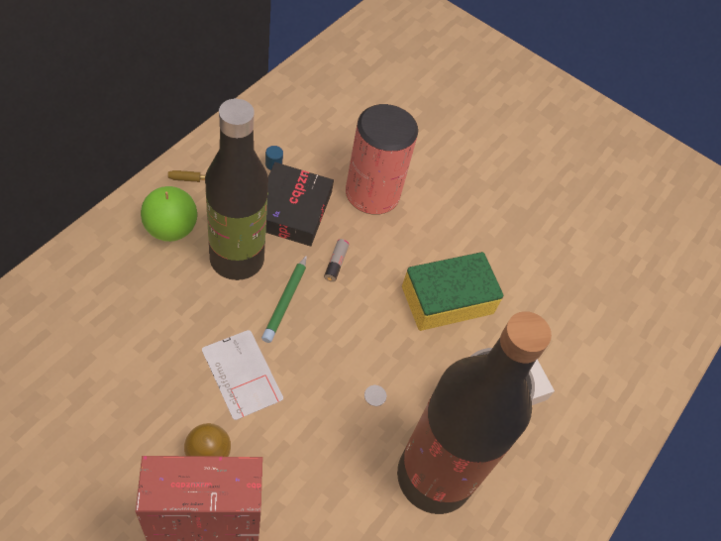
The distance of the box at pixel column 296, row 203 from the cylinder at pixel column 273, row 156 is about 0.074 m.
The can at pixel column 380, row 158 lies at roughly 0.851 m from the camera.
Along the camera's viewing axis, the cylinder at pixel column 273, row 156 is 0.937 m out.
